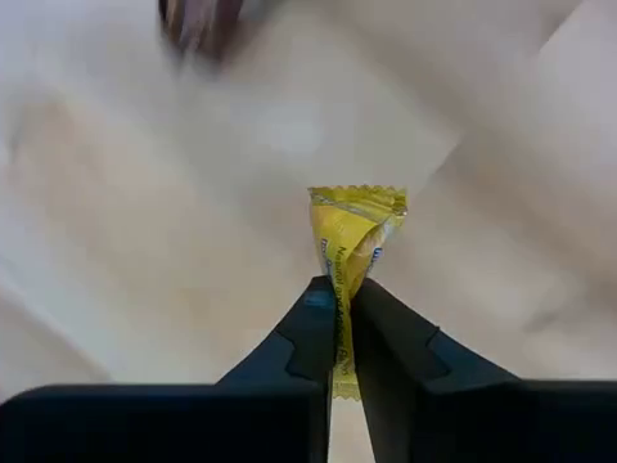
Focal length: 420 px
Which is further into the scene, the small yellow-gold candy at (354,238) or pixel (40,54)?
pixel (40,54)
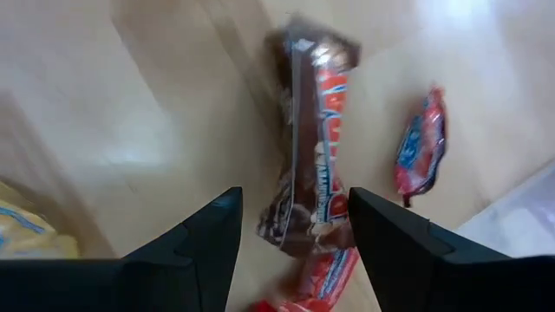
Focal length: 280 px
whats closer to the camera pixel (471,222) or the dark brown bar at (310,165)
the dark brown bar at (310,165)
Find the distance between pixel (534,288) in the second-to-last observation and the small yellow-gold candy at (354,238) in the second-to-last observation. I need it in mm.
105 mm
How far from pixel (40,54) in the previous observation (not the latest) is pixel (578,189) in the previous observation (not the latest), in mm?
217 mm
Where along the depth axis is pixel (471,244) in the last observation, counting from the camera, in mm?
65 mm
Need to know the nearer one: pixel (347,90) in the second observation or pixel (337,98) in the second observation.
pixel (337,98) in the second observation
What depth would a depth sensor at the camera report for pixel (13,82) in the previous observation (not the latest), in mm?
171 mm
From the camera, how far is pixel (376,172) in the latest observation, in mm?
136 mm
